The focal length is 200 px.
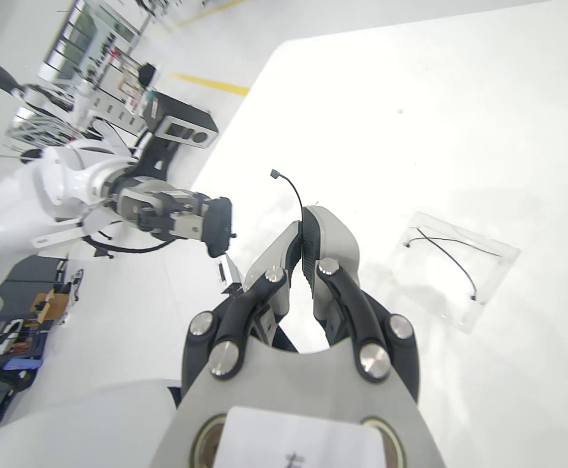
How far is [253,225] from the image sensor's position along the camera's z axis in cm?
44.5

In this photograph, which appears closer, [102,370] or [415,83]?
[415,83]

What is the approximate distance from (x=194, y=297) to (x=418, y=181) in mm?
1754

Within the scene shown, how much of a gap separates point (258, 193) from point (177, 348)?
1649mm

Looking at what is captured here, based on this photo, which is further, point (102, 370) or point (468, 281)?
point (102, 370)

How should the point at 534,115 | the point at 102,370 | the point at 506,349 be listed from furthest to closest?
the point at 102,370 > the point at 534,115 > the point at 506,349

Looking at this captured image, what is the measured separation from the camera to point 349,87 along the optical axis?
0.41m

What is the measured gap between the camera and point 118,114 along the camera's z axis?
2.35 metres

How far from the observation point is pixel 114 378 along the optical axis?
1821 millimetres

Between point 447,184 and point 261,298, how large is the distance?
29.0 cm

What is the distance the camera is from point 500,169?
23.6cm

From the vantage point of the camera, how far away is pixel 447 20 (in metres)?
0.34

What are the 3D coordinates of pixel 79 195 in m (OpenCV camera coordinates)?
(-0.263, -0.028, 0.235)

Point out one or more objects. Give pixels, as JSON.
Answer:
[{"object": "thin black zip tie", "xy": [293, 185]}, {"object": "clear plastic bag", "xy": [453, 271]}]

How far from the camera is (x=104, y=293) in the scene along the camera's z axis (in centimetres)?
251.2

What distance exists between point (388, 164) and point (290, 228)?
26.3 cm

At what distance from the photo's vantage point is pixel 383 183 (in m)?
0.31

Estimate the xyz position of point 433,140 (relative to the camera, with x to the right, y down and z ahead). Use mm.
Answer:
(193, -115, 288)
